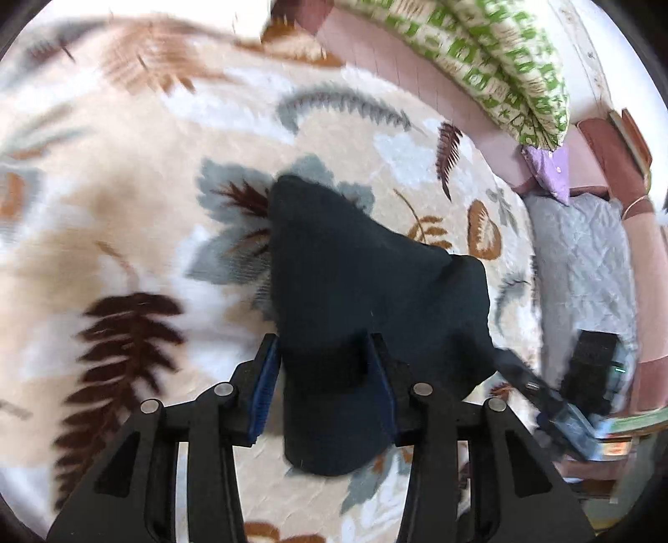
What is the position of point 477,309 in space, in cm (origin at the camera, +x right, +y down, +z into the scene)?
(11.9, 2.7, 16.9)

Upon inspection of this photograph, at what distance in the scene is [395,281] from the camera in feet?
0.476

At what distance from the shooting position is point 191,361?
0.123 meters

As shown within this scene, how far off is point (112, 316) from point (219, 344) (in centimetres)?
6.5

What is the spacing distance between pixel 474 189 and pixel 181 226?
44.7 centimetres

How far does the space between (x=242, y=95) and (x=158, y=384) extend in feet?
0.751

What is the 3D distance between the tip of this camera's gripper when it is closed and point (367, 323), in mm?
26

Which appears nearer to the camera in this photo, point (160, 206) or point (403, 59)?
point (160, 206)

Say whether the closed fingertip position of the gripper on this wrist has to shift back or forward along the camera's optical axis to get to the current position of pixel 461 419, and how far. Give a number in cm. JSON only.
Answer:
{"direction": "back", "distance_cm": 6.7}

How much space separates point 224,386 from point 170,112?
19.2cm

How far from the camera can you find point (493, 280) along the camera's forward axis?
0.334 meters

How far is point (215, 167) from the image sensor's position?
157 millimetres

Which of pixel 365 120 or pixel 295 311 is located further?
pixel 365 120

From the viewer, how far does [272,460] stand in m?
0.131

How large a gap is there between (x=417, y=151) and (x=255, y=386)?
33.3 cm

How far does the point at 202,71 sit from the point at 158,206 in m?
0.148

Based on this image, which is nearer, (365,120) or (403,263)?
(403,263)

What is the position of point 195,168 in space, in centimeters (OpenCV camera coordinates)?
(-8.6, -7.1, 14.8)

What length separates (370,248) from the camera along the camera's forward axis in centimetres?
14.1

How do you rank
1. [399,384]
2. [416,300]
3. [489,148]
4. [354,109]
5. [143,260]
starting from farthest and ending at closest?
1. [489,148]
2. [354,109]
3. [416,300]
4. [143,260]
5. [399,384]

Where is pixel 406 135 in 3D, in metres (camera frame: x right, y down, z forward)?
(0.113, -0.186, 0.296)

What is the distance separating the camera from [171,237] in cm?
13.2

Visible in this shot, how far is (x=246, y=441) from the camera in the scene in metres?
0.063

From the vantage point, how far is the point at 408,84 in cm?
31.9

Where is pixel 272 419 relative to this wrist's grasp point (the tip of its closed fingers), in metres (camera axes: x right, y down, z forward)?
(-0.030, 0.055, 0.007)

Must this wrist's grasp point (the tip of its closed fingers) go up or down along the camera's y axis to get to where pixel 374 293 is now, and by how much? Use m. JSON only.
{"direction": "up", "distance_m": 0.024}

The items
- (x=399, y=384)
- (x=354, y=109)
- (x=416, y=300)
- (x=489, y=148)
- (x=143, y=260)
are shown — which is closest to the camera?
(x=399, y=384)
